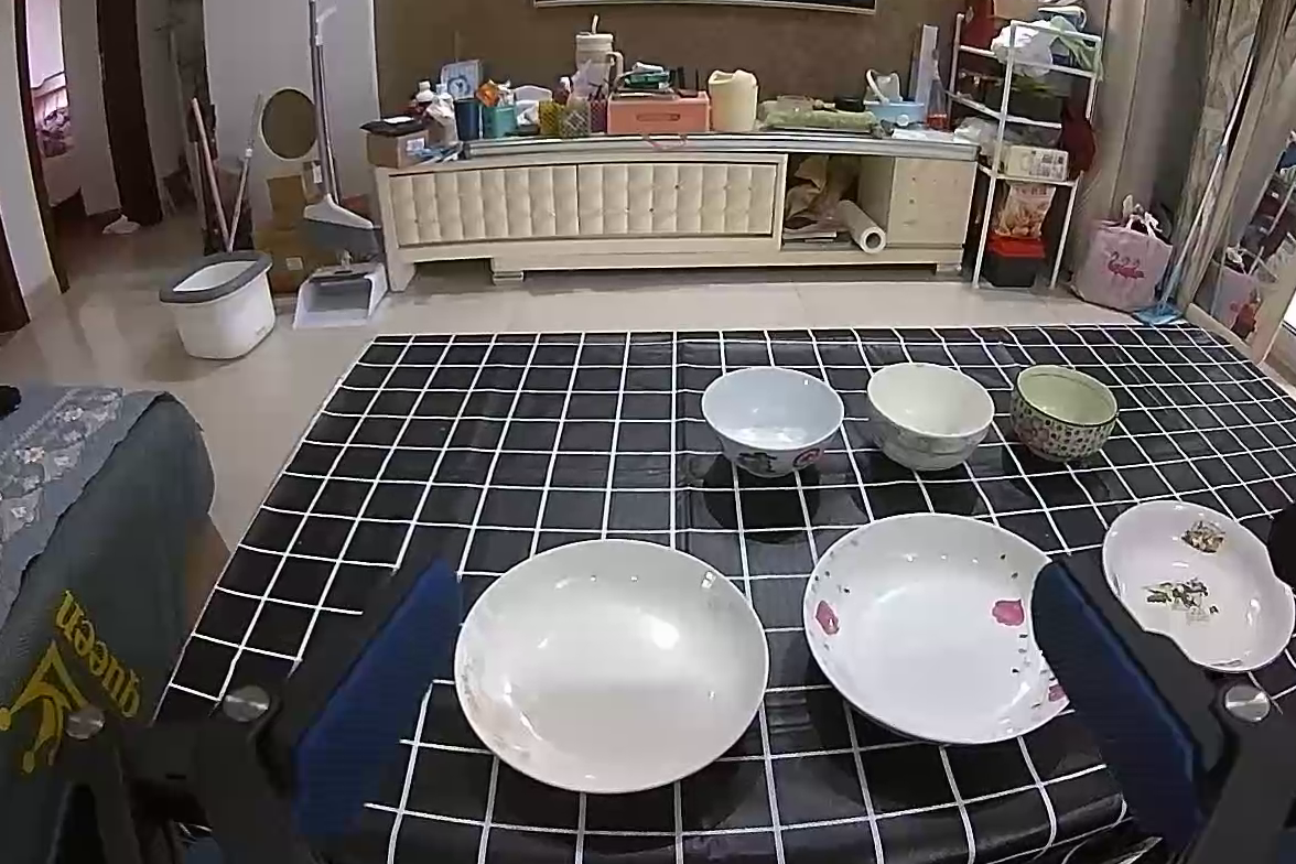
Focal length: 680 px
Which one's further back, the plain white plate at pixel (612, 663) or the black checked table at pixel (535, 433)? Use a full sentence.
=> Seen from the camera, of the plain white plate at pixel (612, 663) and the black checked table the further one is the black checked table.
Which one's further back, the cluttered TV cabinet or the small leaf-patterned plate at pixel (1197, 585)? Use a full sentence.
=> Seen from the camera, of the cluttered TV cabinet and the small leaf-patterned plate at pixel (1197, 585) the further one is the cluttered TV cabinet.
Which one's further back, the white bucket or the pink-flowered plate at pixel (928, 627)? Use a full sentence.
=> Seen from the camera, of the white bucket and the pink-flowered plate at pixel (928, 627) the further one is the white bucket.
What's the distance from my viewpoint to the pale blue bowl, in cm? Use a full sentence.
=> The distance between the lens and the pale blue bowl is 58 centimeters.
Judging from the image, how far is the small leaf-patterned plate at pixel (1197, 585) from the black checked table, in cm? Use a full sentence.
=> The small leaf-patterned plate at pixel (1197, 585) and the black checked table sit about 58 centimeters from each other.
